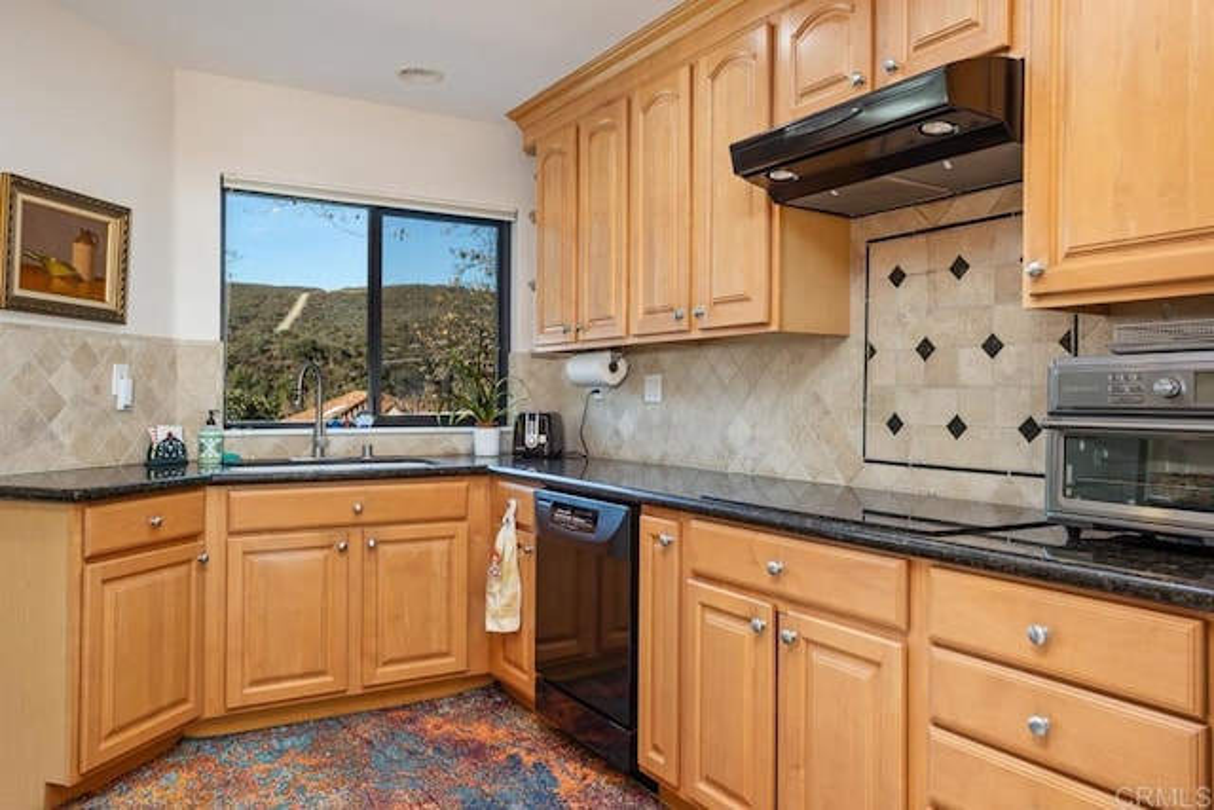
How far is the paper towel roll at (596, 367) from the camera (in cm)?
345.9
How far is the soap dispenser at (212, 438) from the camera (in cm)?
315.2
